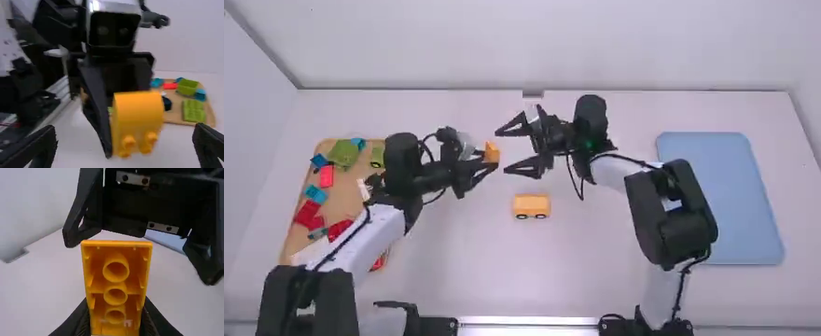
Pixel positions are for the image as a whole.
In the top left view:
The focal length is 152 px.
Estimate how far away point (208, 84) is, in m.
0.642
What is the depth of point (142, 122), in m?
0.094
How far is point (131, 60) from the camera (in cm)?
17.3
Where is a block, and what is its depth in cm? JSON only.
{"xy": [138, 116], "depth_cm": 9.4}
